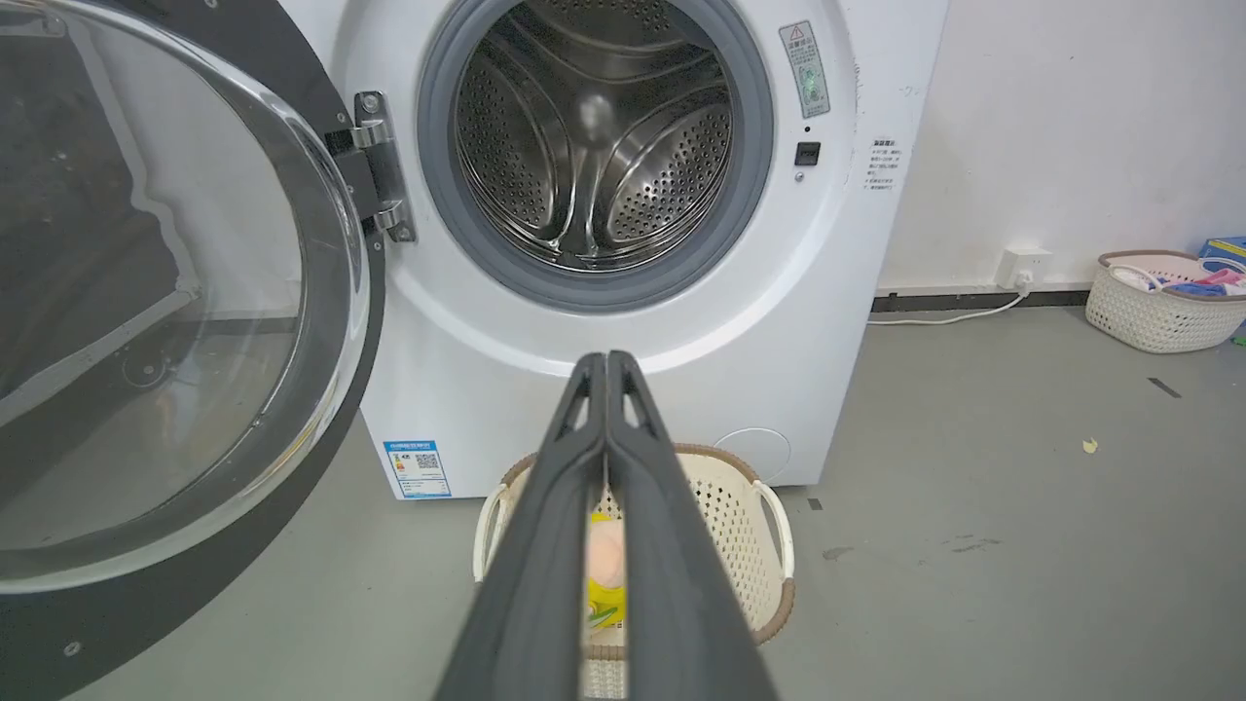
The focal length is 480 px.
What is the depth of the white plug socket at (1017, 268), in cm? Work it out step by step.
True size ≈ 10.2 cm
Edges: (998, 268), (1045, 268)
Size in pixels = 1045 − 998 = 47 px
Depth = focal length × true size ÷ size in pixels = 480 × 10.2 ÷ 47 = 104.2 cm
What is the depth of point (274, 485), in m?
0.291
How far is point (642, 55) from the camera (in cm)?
73.0
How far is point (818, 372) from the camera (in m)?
0.572
